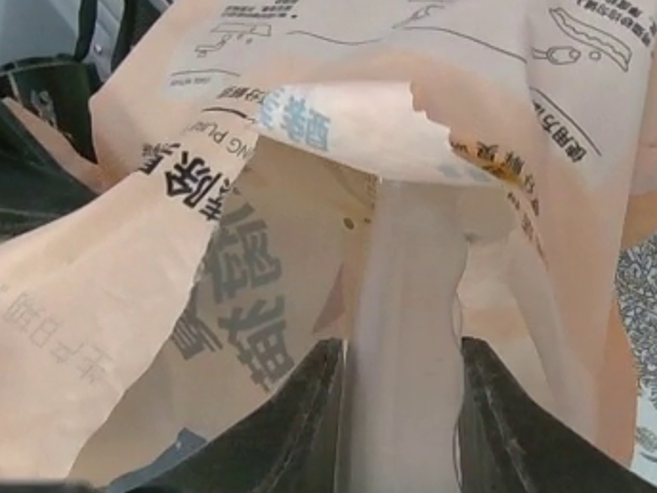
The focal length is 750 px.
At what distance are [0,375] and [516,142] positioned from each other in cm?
12.2

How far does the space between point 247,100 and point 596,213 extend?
92 mm

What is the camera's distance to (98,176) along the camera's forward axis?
9.29 inches

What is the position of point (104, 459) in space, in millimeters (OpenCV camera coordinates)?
(-47, 45, 163)

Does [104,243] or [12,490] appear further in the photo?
[104,243]

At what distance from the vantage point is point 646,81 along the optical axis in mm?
184

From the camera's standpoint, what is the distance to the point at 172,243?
0.18 meters

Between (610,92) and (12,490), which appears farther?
(610,92)

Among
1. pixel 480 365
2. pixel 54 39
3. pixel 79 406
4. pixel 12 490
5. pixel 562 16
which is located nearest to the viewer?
pixel 12 490

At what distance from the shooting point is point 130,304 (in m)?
0.17

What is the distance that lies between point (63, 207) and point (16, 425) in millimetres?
57

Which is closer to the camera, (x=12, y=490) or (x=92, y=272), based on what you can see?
(x=12, y=490)

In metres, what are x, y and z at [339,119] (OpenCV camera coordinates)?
(0.003, -0.028, 0.166)

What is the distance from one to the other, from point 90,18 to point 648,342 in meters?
0.42

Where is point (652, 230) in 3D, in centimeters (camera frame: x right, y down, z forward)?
(11.5, -0.6, 25.6)

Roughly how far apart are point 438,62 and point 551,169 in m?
0.04

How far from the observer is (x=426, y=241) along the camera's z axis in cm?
15.1

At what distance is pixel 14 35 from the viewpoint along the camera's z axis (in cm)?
68.3

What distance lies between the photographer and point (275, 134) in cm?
17.7

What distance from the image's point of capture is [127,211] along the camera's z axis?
0.596 feet

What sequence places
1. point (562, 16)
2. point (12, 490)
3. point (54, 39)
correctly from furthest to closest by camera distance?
point (54, 39)
point (562, 16)
point (12, 490)

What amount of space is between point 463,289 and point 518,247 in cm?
1.6

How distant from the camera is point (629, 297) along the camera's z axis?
1.037 ft
